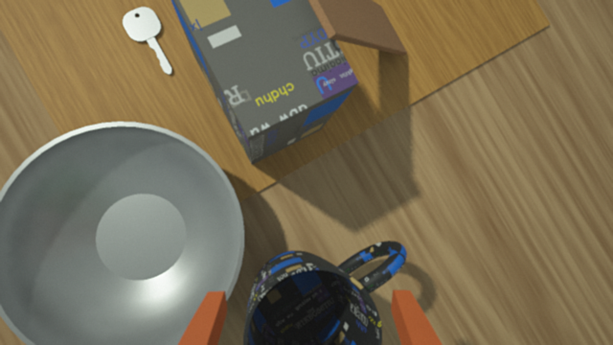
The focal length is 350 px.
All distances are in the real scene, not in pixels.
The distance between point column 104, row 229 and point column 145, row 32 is 15.2 cm.
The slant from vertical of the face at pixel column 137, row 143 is 41°.
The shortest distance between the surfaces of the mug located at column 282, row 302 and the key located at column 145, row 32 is 16.2 cm.
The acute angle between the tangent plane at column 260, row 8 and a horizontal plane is 0°.
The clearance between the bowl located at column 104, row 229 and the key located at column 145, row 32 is 5.9 cm.
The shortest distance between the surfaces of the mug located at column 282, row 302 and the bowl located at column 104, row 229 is 1.2 cm.
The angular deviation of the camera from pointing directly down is 10°.
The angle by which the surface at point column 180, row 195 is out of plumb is 64°.
